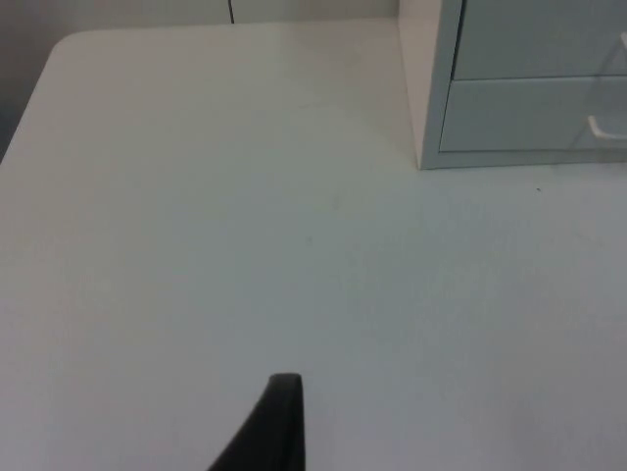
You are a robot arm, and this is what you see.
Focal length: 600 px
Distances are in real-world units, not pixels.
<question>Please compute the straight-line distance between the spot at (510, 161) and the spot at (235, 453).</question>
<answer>It's about 516 millimeters.</answer>
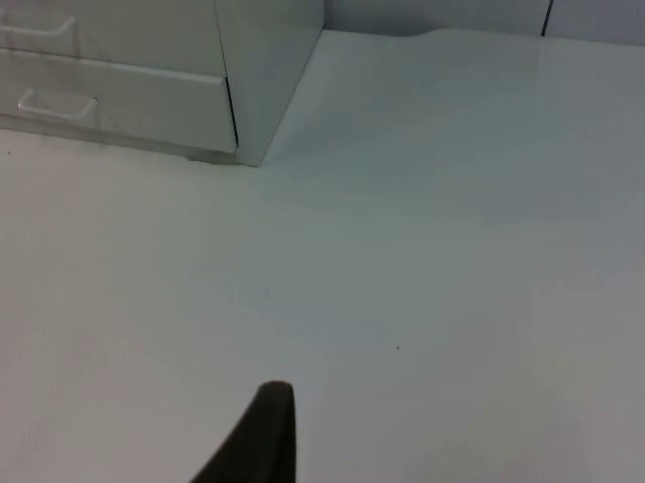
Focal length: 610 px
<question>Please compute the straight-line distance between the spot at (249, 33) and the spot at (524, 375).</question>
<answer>It's about 330 millimeters.</answer>
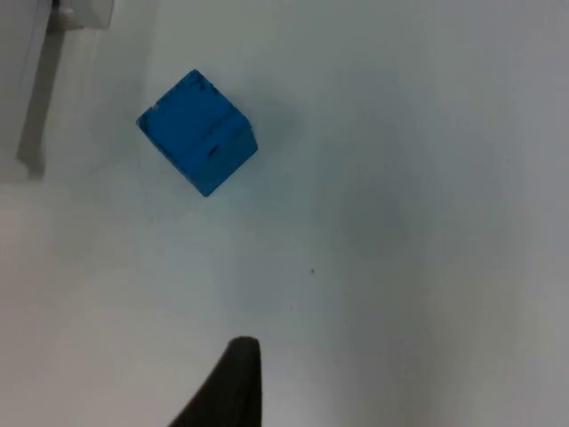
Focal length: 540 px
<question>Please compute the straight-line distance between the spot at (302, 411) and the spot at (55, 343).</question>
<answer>It's about 160 millimeters.</answer>
